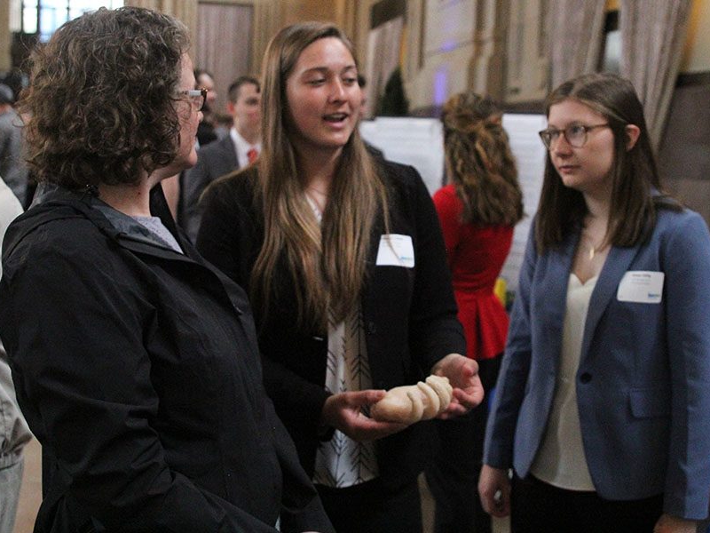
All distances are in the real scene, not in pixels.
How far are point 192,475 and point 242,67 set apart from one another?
6598 mm

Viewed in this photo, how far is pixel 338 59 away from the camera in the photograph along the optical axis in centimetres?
228

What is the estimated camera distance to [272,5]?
641 centimetres

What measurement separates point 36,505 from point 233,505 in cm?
330

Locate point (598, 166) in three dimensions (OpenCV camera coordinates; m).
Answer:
(0.60, -0.24, 2.37)

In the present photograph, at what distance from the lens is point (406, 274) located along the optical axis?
89.3 inches

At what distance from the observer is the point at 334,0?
27.1 ft

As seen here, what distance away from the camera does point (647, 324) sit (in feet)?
7.42

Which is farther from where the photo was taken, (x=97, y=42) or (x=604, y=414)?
(x=604, y=414)

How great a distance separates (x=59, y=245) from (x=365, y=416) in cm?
103

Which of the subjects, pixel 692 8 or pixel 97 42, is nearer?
pixel 97 42

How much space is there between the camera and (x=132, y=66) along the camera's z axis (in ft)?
4.71

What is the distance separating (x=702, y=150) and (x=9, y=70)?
11.5 m

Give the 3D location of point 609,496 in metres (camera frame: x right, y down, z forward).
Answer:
(0.60, 0.54, 2.28)

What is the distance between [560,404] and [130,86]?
1.43 meters

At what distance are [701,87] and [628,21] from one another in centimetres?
86

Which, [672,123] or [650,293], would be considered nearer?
[650,293]

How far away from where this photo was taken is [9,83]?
14389 millimetres

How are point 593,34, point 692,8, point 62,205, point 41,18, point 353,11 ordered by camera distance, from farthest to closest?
point 353,11, point 593,34, point 692,8, point 41,18, point 62,205

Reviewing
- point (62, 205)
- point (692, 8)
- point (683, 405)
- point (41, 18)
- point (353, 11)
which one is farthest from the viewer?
point (353, 11)

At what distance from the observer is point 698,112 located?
20.2 ft

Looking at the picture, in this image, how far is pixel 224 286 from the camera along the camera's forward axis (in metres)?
1.59

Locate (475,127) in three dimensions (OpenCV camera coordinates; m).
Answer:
(0.50, -0.58, 4.02)
